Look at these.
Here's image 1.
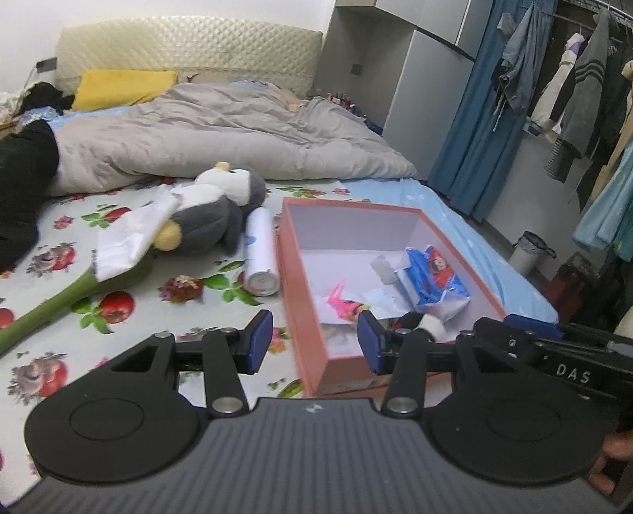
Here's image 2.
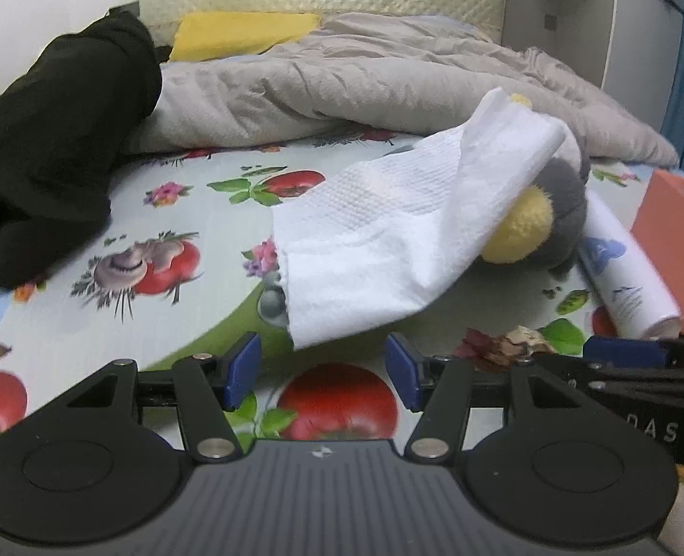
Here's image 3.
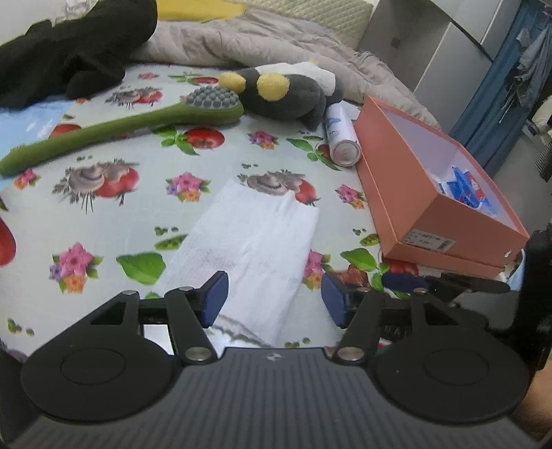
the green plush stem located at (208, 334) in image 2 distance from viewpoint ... 20.0 cm
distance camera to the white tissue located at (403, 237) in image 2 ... 20.1 cm
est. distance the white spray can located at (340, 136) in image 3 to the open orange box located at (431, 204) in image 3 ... 23.2 cm
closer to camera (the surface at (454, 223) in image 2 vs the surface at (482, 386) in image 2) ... The surface at (482, 386) in image 2
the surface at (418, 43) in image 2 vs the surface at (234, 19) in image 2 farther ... The surface at (234, 19) in image 2
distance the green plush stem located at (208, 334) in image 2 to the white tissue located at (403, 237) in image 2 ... 12.4 cm
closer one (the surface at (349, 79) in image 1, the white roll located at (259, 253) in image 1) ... The white roll located at (259, 253) in image 1
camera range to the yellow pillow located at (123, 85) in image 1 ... 121.8 cm
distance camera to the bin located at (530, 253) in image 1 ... 167.7 cm
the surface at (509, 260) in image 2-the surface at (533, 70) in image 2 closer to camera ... The surface at (509, 260) in image 2
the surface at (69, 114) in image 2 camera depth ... 26.2 cm
